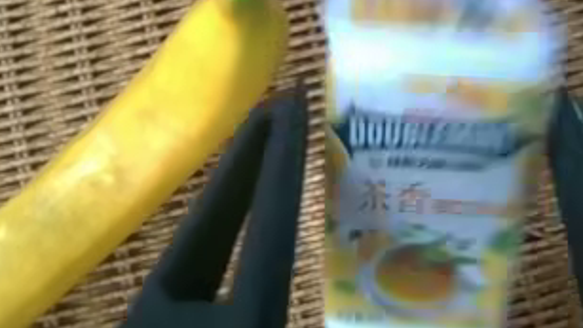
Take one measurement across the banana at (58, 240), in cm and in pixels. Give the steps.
True size ~ 3.3 cm
Endpoints: (14, 197), (90, 271)
Apparent size = sqrt((90 - 14)**2 + (271 - 197)**2) = 106 px
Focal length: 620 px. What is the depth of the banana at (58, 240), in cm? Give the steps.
Depth = focal length * true size / apparent size = 620 * 3.3 / 106 = 19.3 cm
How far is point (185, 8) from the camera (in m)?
0.241
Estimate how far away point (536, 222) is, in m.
0.230
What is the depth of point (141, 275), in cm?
22.5
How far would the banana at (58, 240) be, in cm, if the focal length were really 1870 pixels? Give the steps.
Depth = focal length * true size / apparent size = 1870 * 3.3 / 106 = 58.2 cm
